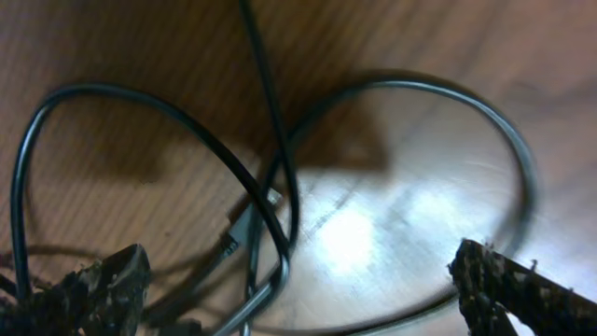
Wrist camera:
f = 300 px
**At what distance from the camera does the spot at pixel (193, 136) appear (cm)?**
It's about 11.9 cm away.

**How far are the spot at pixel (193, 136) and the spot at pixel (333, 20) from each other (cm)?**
Straight line: 6.8 cm.

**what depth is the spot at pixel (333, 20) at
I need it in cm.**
About 10.5 cm.

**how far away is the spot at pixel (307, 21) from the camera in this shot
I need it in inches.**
The spot at pixel (307, 21) sits about 4.1 in away.

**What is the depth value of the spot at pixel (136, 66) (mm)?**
111 mm or so.

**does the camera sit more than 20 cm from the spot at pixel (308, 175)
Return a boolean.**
false

